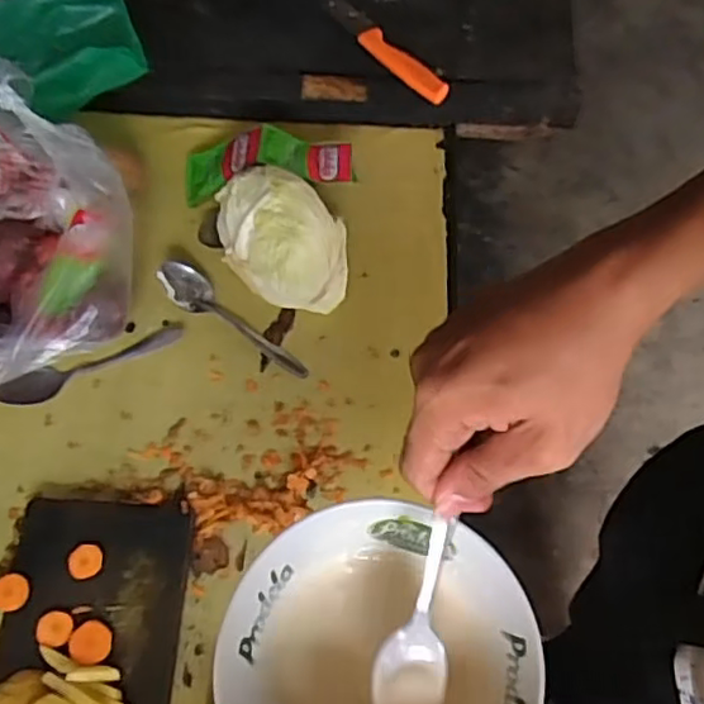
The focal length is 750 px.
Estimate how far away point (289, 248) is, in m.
0.656
